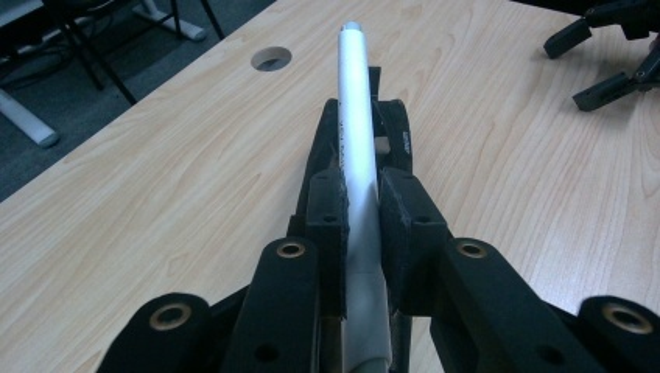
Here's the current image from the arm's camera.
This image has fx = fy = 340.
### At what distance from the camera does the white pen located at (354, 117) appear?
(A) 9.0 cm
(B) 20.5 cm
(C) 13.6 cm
C

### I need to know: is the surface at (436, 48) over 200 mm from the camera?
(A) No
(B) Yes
B

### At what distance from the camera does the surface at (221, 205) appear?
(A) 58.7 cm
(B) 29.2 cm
B

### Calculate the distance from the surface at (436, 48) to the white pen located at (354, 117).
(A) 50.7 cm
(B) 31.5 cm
B

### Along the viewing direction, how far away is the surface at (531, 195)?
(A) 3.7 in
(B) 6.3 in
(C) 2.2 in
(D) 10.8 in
D

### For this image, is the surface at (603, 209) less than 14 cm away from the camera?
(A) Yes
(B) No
B

